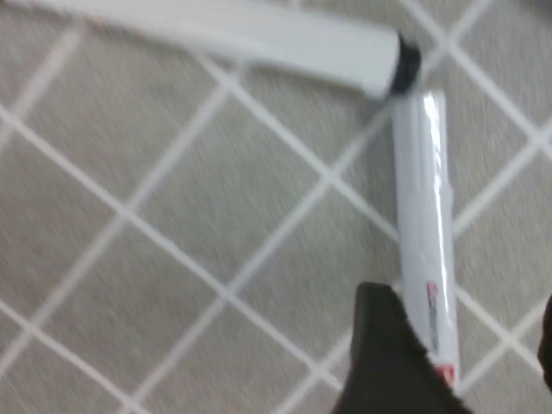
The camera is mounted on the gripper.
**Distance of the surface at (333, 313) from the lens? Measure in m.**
0.17 m.

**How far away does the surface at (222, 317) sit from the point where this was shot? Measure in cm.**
17 cm.

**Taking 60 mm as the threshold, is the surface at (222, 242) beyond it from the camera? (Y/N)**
Y.

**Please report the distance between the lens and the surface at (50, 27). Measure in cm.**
15 cm.

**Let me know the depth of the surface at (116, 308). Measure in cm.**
17 cm.

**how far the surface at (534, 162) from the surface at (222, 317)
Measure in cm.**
11 cm.

